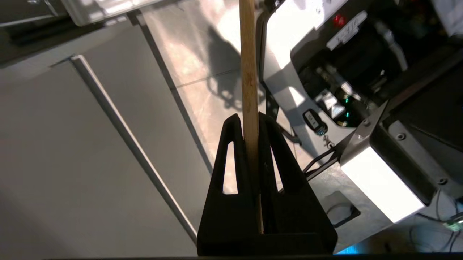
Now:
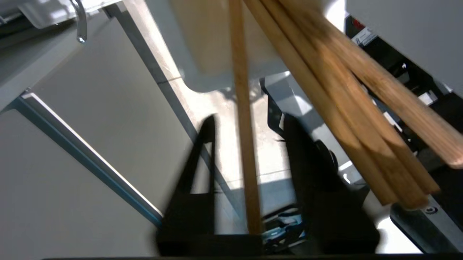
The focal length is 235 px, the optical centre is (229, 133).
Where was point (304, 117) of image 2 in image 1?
[297, 109]
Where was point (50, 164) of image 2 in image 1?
[87, 111]
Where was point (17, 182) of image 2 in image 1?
[64, 114]
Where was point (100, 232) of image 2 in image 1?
[119, 181]
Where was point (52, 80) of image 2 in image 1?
[92, 53]
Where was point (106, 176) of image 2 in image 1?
[126, 139]
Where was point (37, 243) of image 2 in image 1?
[75, 166]
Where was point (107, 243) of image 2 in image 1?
[125, 193]
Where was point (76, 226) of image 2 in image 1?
[102, 167]
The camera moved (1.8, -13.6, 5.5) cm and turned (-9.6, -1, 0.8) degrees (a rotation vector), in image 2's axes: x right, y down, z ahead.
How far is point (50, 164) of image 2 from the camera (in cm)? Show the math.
Same point in image 1: (87, 111)
Lens distortion: small
Without the rotation = (87, 111) rotated by (9.6, 1, -0.8) degrees = (88, 73)
Shift in y = 73 - 164 = -91 px
Pixels from centre = 73 - 133 = -60 px
Depth = (focal length · move down - pixels from centre · move ahead) / shift = (235 · (-13.6) - (-60) · 5.5) / (-91) = (-3196 - (-330)) / (-91) = -2866 / (-91) = 31.5 cm
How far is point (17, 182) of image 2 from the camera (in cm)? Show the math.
Same point in image 1: (64, 114)
Lens distortion: small
Without the rotation = (64, 114) rotated by (9.6, 1, -0.8) degrees = (65, 76)
Shift in y = 76 - 182 = -106 px
Pixels from centre = 76 - 133 = -57 px
Depth = (focal length · move down - pixels from centre · move ahead) / shift = (235 · (-13.6) - (-57) · 5.5) / (-106) = (-3196 - (-313.5)) / (-106) = -2882.5 / (-106) = 27.2 cm
